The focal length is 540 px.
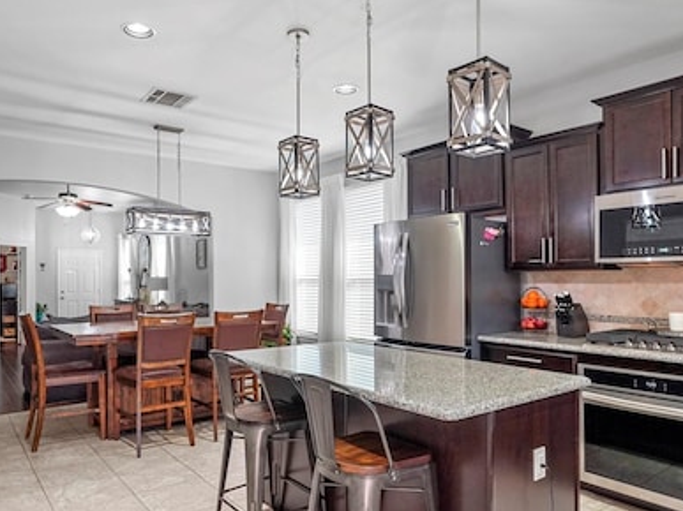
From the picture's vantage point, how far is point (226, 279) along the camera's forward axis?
261 inches

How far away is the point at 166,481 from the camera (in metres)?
3.41

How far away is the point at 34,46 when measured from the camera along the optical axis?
3299mm

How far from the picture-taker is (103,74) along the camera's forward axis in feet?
12.5

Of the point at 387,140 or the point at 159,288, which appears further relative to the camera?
the point at 159,288

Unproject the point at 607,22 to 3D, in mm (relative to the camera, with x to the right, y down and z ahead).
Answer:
(1490, -1315, 3200)

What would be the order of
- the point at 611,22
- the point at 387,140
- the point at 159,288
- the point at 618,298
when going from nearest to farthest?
the point at 387,140 → the point at 611,22 → the point at 618,298 → the point at 159,288

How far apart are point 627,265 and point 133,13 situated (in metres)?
3.29

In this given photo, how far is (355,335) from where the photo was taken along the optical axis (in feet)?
19.2

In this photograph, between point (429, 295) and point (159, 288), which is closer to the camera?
point (429, 295)

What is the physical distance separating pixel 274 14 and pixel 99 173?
3.44m

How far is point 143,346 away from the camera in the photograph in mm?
3973

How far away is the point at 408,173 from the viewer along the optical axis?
4.85 m

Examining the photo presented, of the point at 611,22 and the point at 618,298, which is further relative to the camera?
the point at 618,298

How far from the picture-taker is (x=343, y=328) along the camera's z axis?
5.94m

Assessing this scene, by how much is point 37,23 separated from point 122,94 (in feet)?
3.94

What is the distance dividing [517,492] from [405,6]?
2.40 meters

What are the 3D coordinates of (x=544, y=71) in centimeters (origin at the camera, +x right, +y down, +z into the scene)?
(139, -128, 389)

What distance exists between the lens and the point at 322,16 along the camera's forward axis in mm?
3034

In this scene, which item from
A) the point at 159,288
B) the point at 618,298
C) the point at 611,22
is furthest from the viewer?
the point at 159,288

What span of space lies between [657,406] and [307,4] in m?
2.83

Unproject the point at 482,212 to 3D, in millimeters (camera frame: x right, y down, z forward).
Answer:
(1092, -335, 4333)

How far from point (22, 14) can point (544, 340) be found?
369 cm
